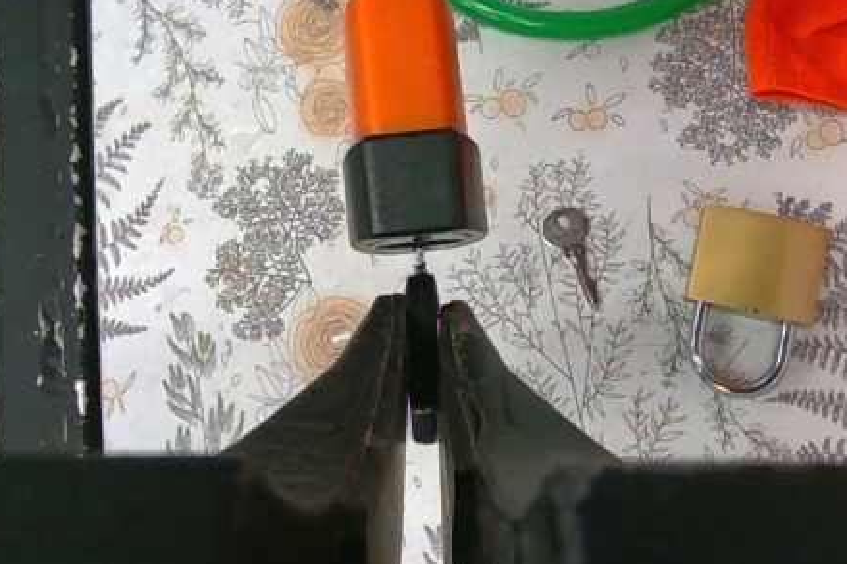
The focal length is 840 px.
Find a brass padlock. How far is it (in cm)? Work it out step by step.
Location: (759, 251)
Endpoints: (733, 395), (768, 213)
Span in pixels = √((768 - 733)² + (395 - 213)²) = 185 px
True span ≈ 7.1 cm
Depth = focal length · true span / span in pixels = 840 · 7.1 / 185 = 32.2 cm
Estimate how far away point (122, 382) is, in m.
0.36
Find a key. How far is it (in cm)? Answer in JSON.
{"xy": [566, 226], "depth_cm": 34.9}
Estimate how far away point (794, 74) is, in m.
0.33
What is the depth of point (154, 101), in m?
0.39
